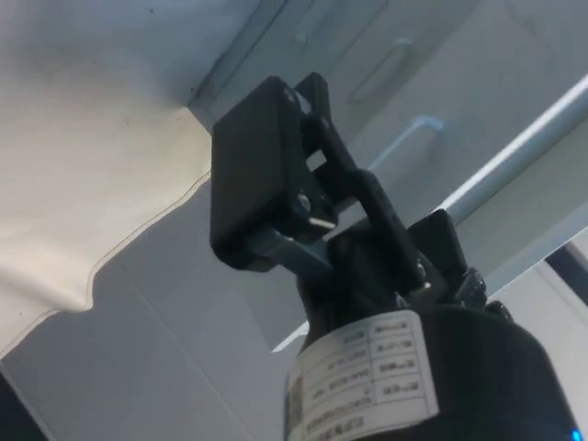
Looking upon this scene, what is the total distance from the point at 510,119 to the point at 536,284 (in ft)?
3.713

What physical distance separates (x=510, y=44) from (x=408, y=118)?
67mm

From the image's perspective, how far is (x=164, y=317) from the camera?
4.666 ft

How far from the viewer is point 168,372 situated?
1.409m

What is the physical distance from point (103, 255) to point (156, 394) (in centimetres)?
72.4

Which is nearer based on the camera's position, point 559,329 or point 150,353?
point 559,329

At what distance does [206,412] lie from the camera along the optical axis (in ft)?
4.553

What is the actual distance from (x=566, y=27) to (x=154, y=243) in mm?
1262

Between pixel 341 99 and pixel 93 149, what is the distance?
0.244 meters

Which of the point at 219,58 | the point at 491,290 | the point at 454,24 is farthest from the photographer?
the point at 219,58

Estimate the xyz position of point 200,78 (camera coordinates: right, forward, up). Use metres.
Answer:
(-0.098, 0.577, 0.156)

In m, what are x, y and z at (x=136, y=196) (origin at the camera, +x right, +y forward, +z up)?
(-0.201, 0.705, 0.043)

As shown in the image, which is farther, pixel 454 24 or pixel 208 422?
pixel 208 422

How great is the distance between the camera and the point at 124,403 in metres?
1.417

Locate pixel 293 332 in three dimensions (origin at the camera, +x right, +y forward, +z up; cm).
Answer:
(-0.2, 39.2, -7.1)

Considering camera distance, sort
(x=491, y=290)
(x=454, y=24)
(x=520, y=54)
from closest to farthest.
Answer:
(x=520, y=54) → (x=454, y=24) → (x=491, y=290)

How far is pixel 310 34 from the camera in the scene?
0.525m

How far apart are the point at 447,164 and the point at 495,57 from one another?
6.3 cm

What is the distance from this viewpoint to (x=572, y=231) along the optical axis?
456 millimetres

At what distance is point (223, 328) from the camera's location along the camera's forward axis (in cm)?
139.7

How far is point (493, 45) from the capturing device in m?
0.309

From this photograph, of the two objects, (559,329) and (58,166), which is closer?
(58,166)

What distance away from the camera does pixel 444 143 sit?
328 millimetres
